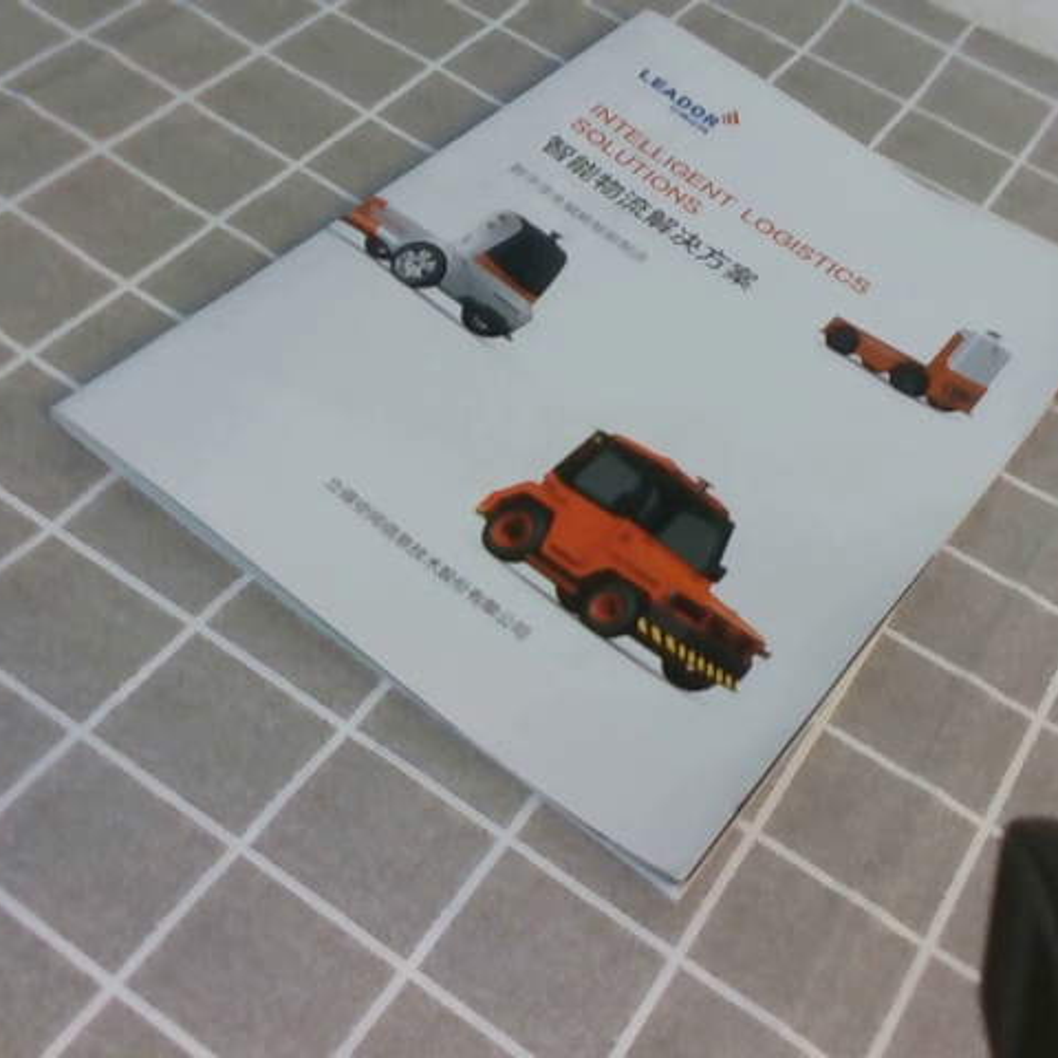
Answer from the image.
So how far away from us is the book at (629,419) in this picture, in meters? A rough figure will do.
0.41m or so.
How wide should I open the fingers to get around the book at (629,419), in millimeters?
About 216mm.
